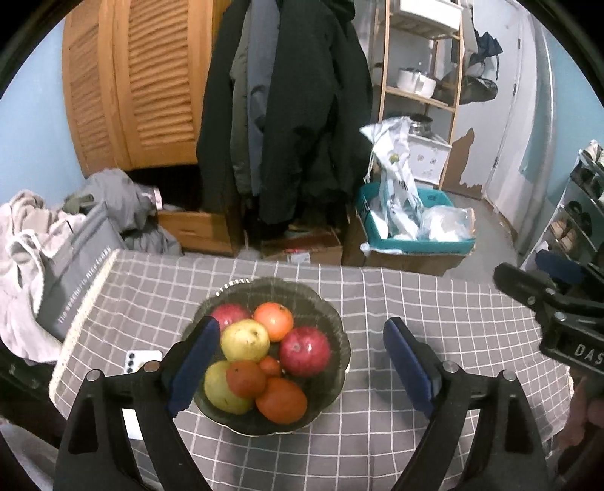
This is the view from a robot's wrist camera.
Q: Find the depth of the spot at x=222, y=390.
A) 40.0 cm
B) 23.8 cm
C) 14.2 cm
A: B) 23.8 cm
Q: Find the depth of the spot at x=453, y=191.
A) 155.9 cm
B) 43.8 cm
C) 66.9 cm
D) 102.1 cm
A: A) 155.9 cm
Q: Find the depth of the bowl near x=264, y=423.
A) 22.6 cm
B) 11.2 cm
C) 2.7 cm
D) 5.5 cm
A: A) 22.6 cm
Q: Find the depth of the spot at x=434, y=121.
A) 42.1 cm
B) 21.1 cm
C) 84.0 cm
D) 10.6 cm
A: C) 84.0 cm
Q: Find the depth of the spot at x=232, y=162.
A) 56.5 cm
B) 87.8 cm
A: A) 56.5 cm
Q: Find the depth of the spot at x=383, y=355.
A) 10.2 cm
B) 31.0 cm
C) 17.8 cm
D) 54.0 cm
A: B) 31.0 cm
